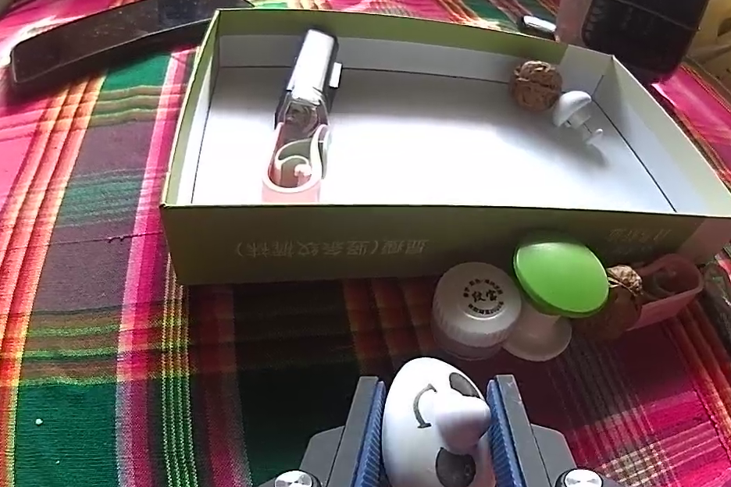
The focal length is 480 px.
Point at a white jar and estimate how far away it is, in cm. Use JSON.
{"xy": [478, 308], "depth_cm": 14.1}
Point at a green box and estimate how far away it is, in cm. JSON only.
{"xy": [435, 250], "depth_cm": 15.4}
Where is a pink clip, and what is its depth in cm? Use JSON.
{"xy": [294, 172], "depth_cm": 16.2}
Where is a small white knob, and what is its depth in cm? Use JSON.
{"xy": [573, 111], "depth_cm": 24.2}
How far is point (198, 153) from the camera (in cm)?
17.3
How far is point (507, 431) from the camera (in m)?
0.10
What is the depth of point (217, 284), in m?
0.15
